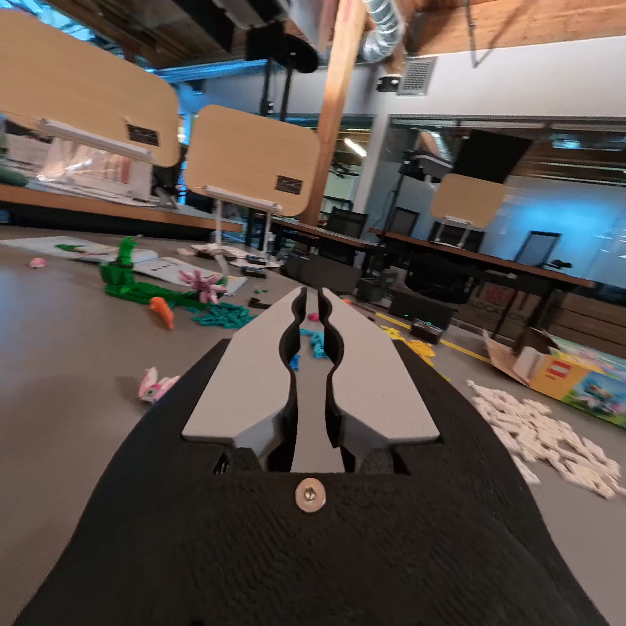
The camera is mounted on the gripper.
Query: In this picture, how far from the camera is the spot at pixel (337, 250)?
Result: 206.9 cm or so.
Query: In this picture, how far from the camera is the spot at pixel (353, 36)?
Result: 257.9 cm or so.
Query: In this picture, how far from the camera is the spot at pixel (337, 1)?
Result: 268.5 cm or so.
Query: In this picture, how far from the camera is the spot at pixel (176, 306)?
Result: 36.9 cm or so.
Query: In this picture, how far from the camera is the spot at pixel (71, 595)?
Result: 4.1 cm or so.
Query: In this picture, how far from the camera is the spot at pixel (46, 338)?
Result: 24.1 cm or so.
